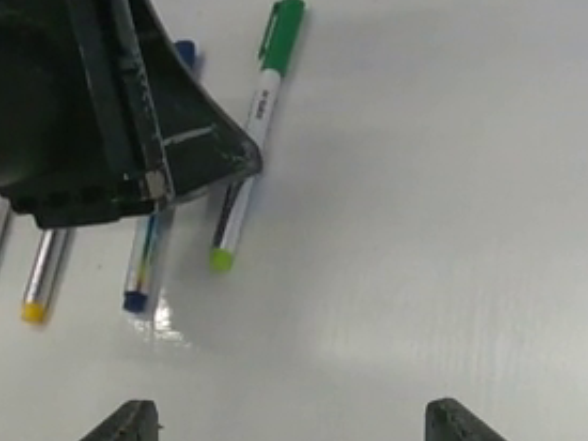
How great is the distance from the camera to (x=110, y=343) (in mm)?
379

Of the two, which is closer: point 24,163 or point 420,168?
point 24,163

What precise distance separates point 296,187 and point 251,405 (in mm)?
102

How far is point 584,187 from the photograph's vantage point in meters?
0.337

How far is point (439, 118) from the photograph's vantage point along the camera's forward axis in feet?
1.229

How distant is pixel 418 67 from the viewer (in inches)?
15.39

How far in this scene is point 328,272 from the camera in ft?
1.175

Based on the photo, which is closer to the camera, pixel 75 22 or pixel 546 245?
pixel 75 22

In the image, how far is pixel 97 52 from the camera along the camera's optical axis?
28.9 centimetres

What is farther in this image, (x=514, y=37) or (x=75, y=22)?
(x=514, y=37)

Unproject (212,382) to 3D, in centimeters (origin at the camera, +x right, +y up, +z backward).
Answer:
(-3.5, -6.9, -35.3)

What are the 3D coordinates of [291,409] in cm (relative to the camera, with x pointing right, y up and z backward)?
(-0.1, -7.7, -33.5)

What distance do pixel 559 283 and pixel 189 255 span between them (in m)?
0.163

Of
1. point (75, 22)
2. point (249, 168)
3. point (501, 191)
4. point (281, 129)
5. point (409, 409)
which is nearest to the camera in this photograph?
point (75, 22)

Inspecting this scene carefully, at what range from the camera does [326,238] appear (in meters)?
0.366

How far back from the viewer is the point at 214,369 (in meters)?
0.355

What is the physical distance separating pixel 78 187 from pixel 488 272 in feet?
0.527

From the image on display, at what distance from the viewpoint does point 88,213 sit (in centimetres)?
31.3

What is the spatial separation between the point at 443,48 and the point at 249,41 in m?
0.100

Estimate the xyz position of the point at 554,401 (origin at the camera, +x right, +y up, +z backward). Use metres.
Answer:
(0.096, -0.066, -0.302)

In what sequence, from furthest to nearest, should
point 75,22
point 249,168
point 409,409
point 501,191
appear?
point 249,168
point 501,191
point 409,409
point 75,22

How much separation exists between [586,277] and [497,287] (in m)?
0.034

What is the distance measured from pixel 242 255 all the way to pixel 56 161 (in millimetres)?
105
